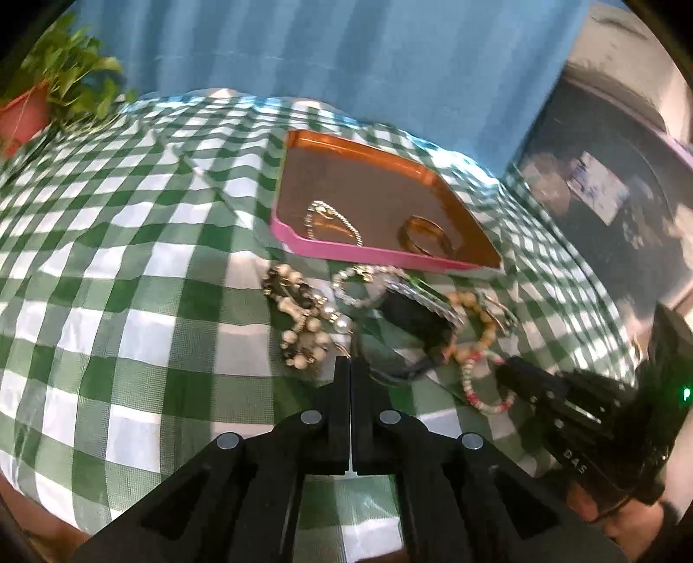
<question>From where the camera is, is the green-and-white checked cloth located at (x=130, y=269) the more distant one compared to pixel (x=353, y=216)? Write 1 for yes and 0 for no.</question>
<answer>0</answer>
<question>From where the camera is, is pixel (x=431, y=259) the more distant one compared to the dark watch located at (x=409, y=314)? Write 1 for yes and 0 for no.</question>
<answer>1</answer>
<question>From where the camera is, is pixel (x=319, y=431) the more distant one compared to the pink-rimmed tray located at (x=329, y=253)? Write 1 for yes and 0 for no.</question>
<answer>0</answer>
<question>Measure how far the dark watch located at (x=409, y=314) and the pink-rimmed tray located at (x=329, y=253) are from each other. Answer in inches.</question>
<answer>The distance is about 3.2 in.</answer>
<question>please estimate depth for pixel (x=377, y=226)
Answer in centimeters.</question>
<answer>Around 26.2 cm.</answer>
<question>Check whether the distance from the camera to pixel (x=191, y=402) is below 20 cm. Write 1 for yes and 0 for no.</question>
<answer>1</answer>
